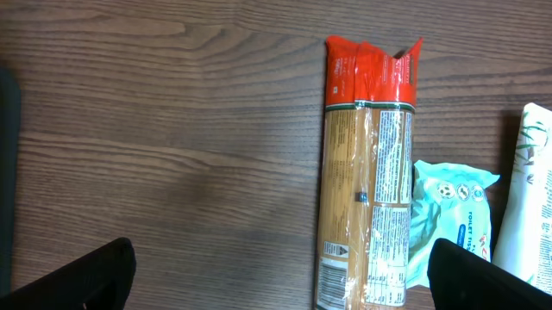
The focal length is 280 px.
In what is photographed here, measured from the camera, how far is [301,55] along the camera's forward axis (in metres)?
0.273

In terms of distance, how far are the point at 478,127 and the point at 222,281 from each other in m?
0.291

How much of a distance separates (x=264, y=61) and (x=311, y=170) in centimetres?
11.5

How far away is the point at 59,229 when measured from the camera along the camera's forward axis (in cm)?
27.1

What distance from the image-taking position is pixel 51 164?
0.271 m

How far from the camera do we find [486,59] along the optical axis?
0.273 metres

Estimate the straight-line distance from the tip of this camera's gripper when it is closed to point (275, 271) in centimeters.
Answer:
19.2

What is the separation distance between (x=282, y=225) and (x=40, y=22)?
0.309 metres

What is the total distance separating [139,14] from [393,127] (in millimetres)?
261

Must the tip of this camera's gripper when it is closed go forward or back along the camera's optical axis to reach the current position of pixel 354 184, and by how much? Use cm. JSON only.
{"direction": "forward", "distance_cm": 13.6}

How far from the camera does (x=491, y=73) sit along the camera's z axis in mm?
273

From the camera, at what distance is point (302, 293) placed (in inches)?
10.63

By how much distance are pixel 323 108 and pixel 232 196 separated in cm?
12.2

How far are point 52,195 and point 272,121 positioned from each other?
227 millimetres

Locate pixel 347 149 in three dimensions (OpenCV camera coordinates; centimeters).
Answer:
(5.9, -0.6, 23.4)

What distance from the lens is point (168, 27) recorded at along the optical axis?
273 mm

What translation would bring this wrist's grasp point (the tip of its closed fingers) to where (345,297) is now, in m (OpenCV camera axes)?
(0.058, 0.084, 0.137)

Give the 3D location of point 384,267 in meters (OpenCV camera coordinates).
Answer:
(0.087, 0.090, 0.225)

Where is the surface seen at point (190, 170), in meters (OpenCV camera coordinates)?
(-0.084, 0.014, 0.271)

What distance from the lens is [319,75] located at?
0.894ft

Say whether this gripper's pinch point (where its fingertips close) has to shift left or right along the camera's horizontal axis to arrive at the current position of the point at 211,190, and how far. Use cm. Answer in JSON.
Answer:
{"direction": "left", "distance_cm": 6.2}

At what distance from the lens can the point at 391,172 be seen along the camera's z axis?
0.224 m
